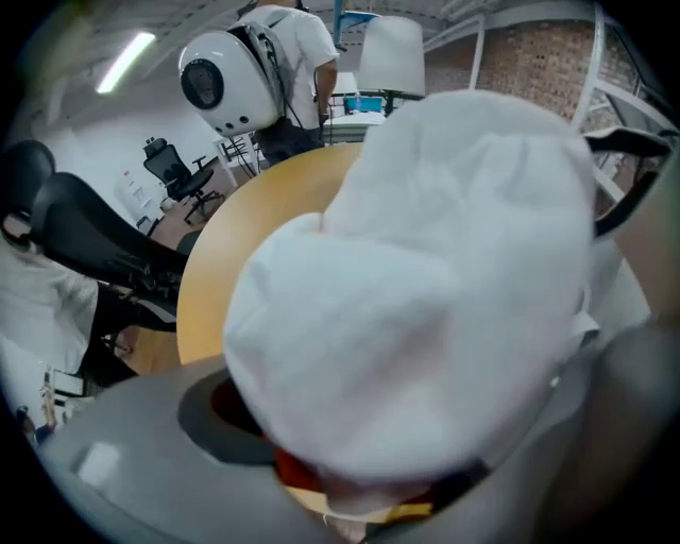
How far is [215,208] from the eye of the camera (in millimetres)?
1677

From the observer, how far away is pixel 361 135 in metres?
0.867

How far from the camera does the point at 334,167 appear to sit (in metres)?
0.448

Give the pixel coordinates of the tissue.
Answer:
[425,277]

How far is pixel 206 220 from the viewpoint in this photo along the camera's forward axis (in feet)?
5.145
